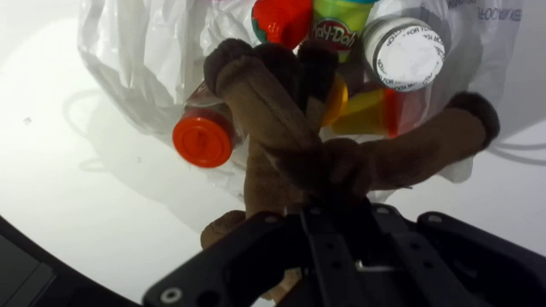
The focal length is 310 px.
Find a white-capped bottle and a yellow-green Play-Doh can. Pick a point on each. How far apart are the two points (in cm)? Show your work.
White-capped bottle: at (409, 55), depth ≈ 20.3 cm
Yellow-green Play-Doh can: at (340, 23), depth ≈ 22.2 cm
Gap across the image ≈ 5.0 cm
Depth gap = 22.2 − 20.3 = 1.9 cm
Total distance = √(gap across the image² + depth gap²) = √(5.0² + 1.9²) = 5.3 cm
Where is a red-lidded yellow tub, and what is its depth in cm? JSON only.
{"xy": [362, 114], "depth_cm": 26.3}
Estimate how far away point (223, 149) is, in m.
0.22
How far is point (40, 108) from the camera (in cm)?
35.7
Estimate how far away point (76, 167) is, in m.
0.41
